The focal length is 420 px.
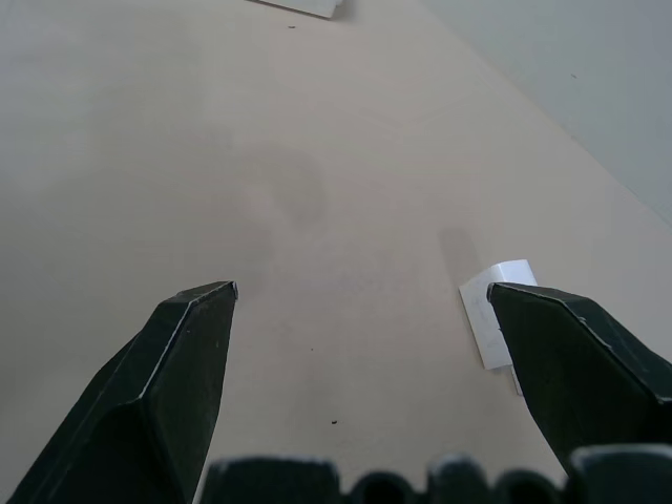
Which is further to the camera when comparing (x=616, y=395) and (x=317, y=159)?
(x=317, y=159)

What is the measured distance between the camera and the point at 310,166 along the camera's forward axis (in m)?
0.234

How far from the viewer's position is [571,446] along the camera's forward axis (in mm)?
73

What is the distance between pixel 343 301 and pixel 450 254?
0.075 m

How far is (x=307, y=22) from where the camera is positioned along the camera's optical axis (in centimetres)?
28.8

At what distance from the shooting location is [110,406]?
0.057 m

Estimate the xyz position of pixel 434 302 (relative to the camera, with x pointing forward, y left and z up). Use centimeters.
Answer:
(21.7, -5.4, -2.7)

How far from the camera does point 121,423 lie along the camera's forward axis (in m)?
0.058

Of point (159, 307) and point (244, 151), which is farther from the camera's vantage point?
point (244, 151)

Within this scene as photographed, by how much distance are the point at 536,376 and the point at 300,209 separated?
15.6cm

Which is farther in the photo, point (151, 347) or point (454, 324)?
point (454, 324)

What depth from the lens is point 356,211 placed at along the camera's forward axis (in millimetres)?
230

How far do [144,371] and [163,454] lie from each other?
13 millimetres

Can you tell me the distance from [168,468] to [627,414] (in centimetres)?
7.0

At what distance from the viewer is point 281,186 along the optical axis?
222 millimetres

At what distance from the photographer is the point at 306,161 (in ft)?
0.769

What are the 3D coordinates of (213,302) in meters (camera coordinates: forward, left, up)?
(0.087, 0.025, -0.011)

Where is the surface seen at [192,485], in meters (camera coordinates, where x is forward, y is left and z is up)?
(0.070, 0.024, -0.040)

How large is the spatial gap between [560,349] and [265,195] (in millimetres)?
168

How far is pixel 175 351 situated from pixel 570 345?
6.7 cm

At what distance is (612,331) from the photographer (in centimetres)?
6.7

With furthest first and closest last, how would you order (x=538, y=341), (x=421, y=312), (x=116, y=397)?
(x=421, y=312) > (x=538, y=341) > (x=116, y=397)

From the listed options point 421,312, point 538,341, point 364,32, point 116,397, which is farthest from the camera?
point 364,32
